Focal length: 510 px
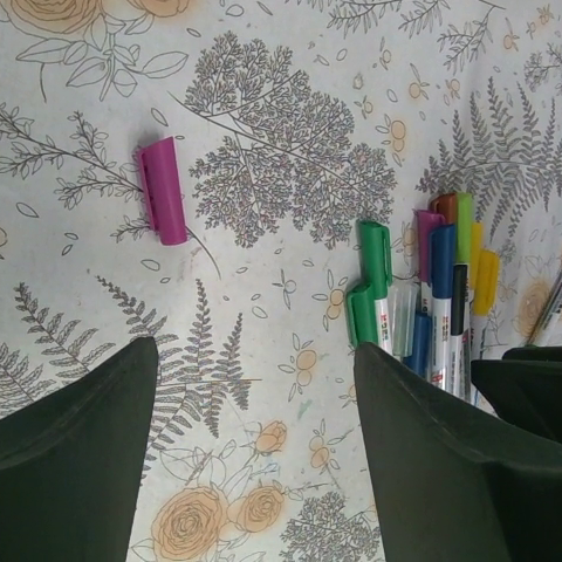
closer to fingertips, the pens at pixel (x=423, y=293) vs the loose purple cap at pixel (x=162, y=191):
The loose purple cap
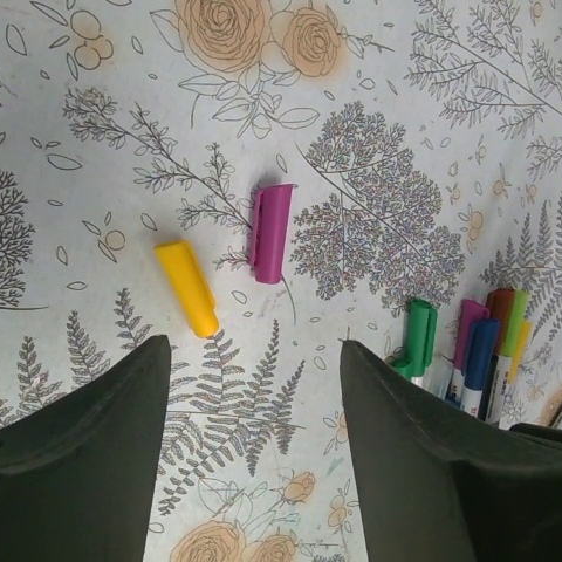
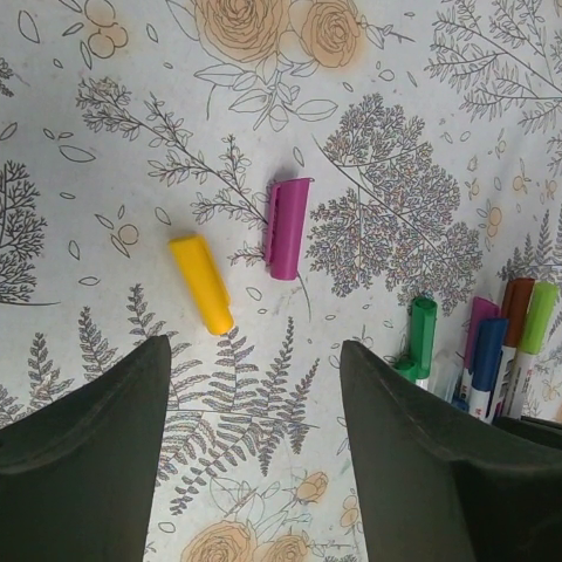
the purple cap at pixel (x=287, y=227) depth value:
201 millimeters
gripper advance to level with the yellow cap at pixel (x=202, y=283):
41 millimeters
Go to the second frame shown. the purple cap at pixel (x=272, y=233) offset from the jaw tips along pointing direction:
68 millimeters
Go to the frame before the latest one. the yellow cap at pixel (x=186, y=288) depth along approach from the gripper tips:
42 millimeters
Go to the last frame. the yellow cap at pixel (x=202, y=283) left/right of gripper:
Left
